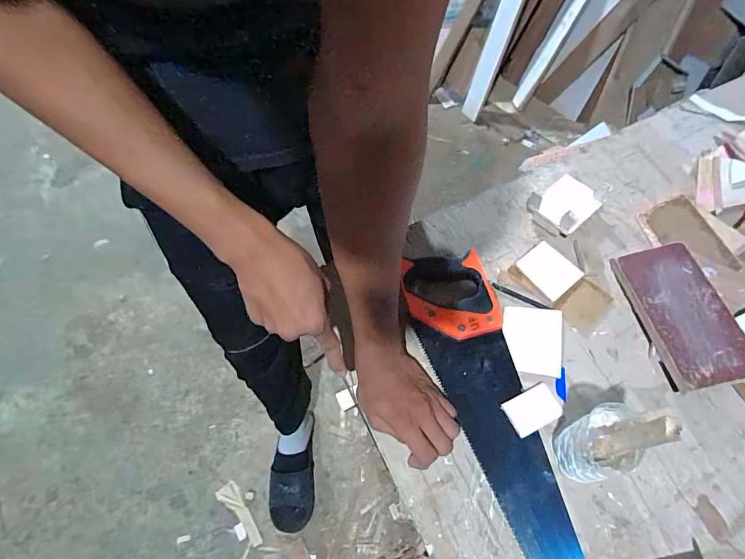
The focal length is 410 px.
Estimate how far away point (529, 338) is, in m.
0.511
